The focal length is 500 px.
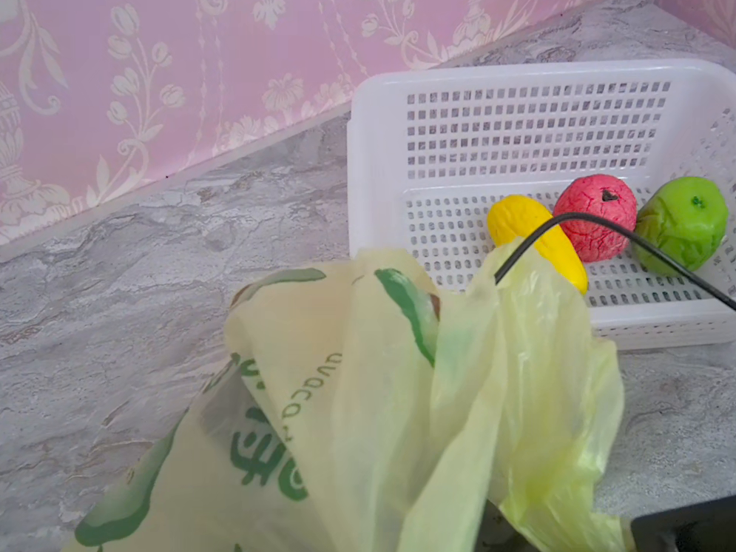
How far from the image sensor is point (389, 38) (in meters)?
0.63

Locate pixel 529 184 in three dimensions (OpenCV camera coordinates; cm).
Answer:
(17.2, -8.8, 52.7)

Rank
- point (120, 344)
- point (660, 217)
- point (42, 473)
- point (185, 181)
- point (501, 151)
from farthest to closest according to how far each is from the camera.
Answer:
point (185, 181), point (501, 151), point (120, 344), point (660, 217), point (42, 473)

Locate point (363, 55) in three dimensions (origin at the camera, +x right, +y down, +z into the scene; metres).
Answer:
(-0.002, -0.242, 0.627)

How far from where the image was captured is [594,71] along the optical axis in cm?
46.8

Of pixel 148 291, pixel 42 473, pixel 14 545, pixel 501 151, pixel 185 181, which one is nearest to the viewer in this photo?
pixel 14 545

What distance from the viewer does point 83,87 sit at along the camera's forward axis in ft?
1.62

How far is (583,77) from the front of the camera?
47.2 centimetres

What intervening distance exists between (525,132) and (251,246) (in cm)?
28.9

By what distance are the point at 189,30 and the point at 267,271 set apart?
227 millimetres

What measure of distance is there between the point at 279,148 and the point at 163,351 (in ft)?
0.84

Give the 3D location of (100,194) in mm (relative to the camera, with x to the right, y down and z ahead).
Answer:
(-280, -77, 559)

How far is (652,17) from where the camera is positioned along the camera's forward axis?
2.374 feet

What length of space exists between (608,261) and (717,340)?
0.11 meters

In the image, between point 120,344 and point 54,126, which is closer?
point 120,344

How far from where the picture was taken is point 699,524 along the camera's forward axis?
0.449 ft

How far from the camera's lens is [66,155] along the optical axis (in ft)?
1.71

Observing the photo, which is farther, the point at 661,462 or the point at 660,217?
the point at 660,217

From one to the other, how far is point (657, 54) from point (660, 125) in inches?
9.24

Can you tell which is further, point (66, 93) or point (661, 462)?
point (66, 93)

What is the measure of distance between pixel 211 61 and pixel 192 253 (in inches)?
7.32

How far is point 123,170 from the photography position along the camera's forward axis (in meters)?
0.56

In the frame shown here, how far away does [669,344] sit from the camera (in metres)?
0.40
